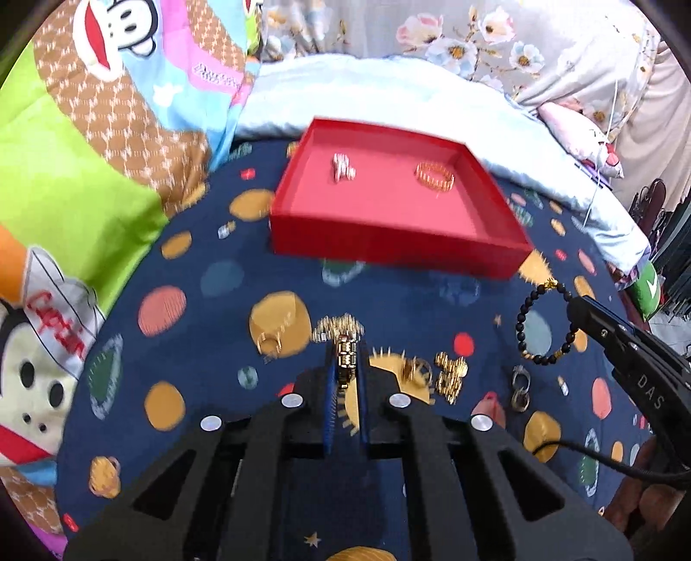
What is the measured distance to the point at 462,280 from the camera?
0.753 ft

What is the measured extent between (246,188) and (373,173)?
163 millimetres

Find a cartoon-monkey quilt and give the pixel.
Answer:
(86, 172)

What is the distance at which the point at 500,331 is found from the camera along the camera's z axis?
0.676ft

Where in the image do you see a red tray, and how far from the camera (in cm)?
[389,241], 20.9 cm

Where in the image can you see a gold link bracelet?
[346,360]

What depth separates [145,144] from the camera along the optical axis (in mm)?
234

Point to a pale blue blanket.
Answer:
(389, 86)

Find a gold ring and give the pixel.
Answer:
(270, 342)

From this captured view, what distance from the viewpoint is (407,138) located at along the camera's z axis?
1.153 feet

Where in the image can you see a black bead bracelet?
(529,332)

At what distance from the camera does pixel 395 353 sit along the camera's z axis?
0.19 meters

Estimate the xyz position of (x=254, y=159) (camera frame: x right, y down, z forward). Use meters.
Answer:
(-0.129, -0.171, 0.334)

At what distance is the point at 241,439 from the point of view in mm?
65

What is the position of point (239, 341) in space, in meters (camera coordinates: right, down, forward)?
(-0.077, 0.045, 0.178)

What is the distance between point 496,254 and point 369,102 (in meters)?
0.41

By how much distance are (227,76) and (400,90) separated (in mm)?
439

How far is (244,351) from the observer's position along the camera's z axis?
174 mm

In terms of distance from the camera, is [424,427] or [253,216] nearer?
[424,427]

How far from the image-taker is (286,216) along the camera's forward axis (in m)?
0.19

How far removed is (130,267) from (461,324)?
0.32m

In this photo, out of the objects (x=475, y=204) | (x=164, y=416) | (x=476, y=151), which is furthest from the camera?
(x=476, y=151)

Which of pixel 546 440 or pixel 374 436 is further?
pixel 546 440
